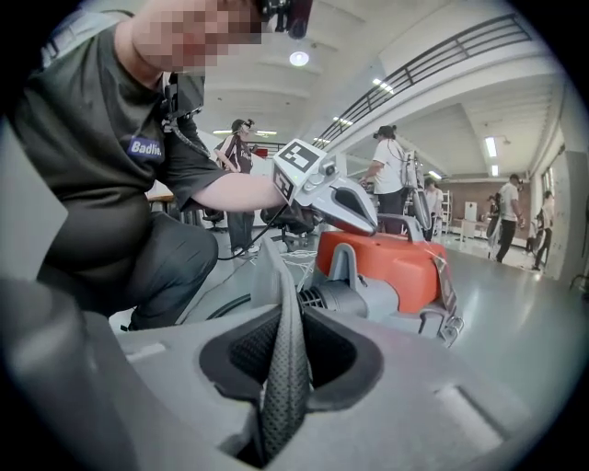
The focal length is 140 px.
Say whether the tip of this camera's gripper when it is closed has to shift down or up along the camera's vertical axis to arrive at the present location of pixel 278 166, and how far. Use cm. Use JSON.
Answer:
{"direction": "up", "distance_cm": 16.5}

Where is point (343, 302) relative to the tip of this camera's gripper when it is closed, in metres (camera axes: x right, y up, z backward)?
(0.055, -0.015, -0.026)

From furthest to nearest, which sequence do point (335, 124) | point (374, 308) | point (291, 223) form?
1. point (335, 124)
2. point (291, 223)
3. point (374, 308)

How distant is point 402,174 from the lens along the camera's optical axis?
114.9cm

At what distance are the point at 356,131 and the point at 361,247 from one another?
13.094 ft

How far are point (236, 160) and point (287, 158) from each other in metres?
1.40

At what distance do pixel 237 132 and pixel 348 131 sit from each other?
3.15m

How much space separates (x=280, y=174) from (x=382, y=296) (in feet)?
0.75

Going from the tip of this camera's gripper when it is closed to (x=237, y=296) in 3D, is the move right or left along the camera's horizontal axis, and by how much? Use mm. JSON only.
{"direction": "left", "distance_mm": 331}

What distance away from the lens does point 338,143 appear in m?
3.59

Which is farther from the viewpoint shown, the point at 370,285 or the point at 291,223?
the point at 291,223

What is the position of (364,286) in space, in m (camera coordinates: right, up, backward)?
(0.077, -0.057, -0.144)

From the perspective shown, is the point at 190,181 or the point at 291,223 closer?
the point at 190,181

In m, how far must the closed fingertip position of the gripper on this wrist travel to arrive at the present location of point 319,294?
0.05

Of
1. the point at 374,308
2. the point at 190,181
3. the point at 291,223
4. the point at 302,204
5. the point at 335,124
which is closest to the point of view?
the point at 374,308

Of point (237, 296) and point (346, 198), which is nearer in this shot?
point (346, 198)

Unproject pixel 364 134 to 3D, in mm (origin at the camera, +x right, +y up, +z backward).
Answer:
(1582, 2404, -2626)

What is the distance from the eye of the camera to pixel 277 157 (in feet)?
0.67

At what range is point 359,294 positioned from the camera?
0.451 ft

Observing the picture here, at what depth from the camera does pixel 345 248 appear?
0.473 feet

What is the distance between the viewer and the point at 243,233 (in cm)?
147.1

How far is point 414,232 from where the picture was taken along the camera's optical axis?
0.593ft

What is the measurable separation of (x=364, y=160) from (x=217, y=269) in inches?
221.54

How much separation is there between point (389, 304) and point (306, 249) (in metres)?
1.54

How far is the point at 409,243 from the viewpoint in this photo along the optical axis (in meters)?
0.18

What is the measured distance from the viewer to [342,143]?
3.42m

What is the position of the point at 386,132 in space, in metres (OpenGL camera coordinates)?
(1.028, 1.209, -1.198)
